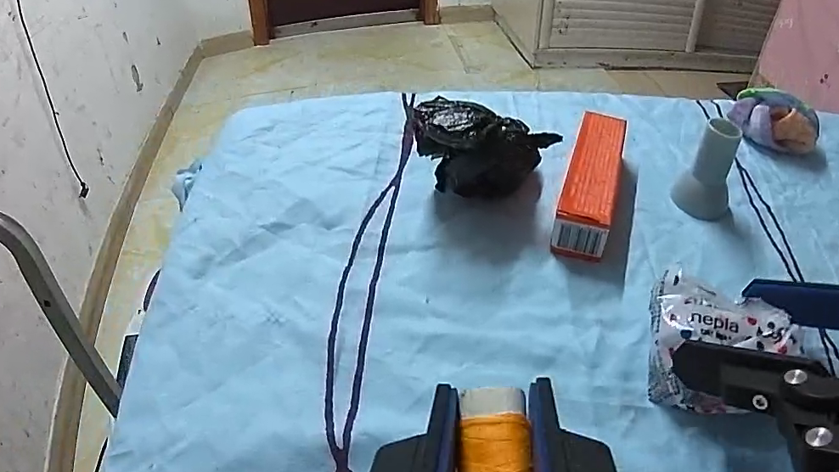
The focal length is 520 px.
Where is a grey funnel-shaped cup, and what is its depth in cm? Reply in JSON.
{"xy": [706, 178], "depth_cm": 24.6}
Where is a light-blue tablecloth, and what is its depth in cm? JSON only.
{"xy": [285, 289], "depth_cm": 20.4}
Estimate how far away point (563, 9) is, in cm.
184.3
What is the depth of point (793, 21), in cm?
138.5
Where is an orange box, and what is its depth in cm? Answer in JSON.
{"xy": [593, 187], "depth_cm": 22.6}
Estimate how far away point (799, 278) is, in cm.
22.9
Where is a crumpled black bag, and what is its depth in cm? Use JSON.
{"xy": [481, 148], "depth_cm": 22.3}
